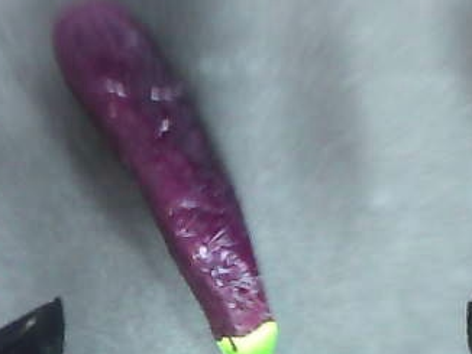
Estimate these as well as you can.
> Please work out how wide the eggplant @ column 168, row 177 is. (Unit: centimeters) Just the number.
3.3
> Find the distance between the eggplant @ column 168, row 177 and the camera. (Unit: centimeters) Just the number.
24.8
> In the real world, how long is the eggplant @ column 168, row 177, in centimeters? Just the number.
16.0
